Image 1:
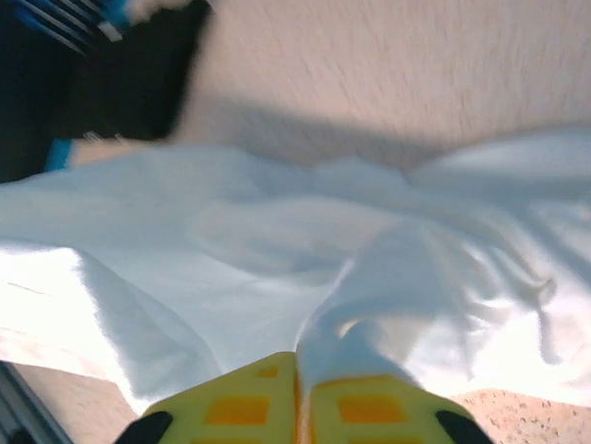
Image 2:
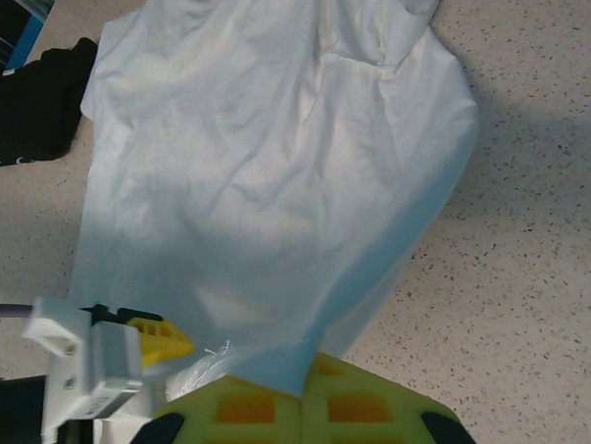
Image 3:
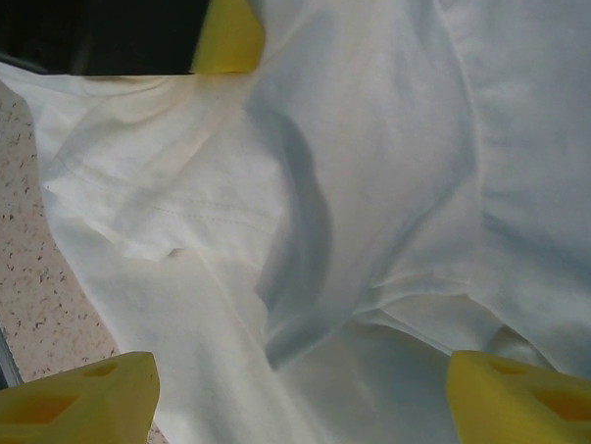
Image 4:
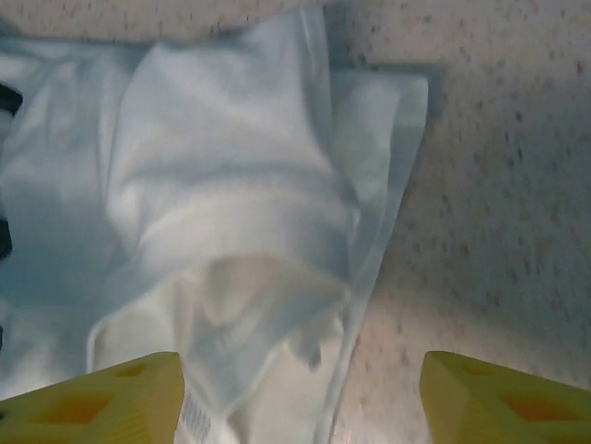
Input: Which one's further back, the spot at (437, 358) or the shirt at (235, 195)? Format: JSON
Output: {"estimate": "shirt at (235, 195)"}
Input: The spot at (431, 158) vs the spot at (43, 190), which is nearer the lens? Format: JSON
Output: {"estimate": "spot at (431, 158)"}
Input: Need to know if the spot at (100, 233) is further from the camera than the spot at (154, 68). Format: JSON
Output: {"estimate": true}
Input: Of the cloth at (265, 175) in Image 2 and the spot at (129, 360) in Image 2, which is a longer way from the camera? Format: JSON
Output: {"estimate": "cloth at (265, 175) in Image 2"}
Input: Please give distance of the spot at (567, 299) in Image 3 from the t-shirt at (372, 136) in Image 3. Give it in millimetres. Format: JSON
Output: {"estimate_mm": 82}
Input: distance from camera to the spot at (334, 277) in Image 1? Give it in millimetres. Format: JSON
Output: {"estimate_mm": 299}
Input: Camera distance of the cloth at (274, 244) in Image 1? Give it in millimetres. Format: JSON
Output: {"estimate_mm": 326}
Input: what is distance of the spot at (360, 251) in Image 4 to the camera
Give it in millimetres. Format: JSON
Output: {"estimate_mm": 150}
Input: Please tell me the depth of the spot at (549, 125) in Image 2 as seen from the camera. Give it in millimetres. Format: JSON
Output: {"estimate_mm": 306}
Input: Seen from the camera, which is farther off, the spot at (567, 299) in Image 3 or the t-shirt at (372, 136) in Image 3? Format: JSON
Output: {"estimate": "t-shirt at (372, 136) in Image 3"}
